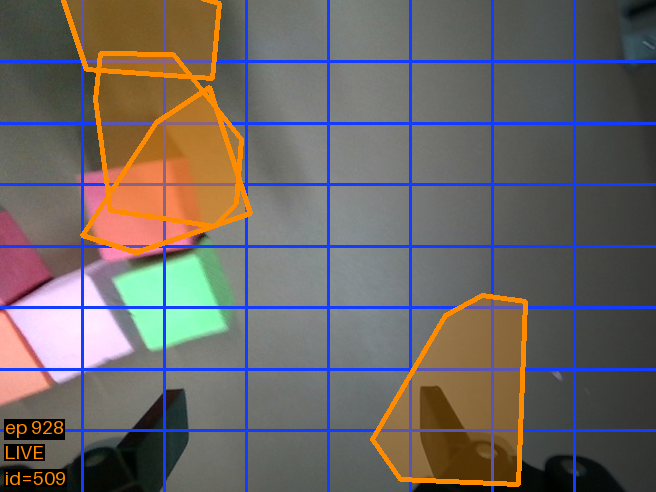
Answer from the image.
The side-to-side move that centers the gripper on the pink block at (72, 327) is 17.0 centimetres to the left.
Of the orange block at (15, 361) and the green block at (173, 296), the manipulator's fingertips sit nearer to the green block.
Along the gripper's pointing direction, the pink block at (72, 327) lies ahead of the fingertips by 11.4 centimetres.
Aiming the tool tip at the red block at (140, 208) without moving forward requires 11.5 centimetres to the left and 7.4 centimetres up.
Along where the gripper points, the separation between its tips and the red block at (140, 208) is 11.1 centimetres.
